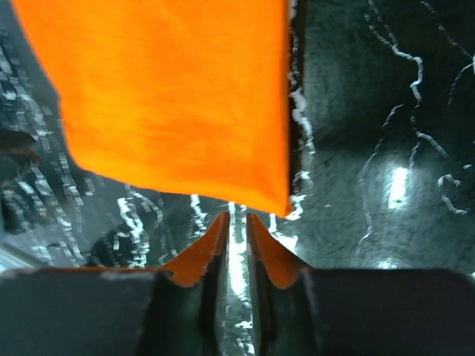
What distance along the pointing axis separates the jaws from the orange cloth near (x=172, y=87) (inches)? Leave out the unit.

3.0

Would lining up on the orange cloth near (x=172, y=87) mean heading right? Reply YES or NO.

NO.

